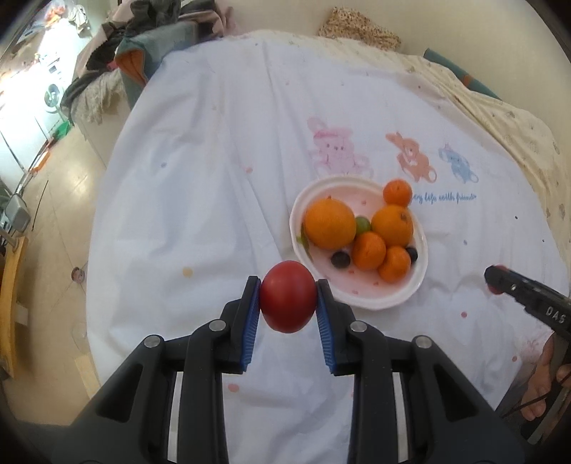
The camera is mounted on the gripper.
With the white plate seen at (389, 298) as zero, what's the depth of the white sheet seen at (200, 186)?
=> 4.7 centimetres
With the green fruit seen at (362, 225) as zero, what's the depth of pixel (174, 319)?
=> -8.5 centimetres
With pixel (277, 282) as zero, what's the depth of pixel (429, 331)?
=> 11.3 centimetres
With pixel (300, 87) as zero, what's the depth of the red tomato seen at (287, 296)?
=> -34.7 centimetres
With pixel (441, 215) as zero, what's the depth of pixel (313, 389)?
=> -14.5 centimetres
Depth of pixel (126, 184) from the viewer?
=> 25.5 centimetres
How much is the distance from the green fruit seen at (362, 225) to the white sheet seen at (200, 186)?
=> 21.9 centimetres
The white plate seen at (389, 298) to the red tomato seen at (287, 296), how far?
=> 17.8 centimetres
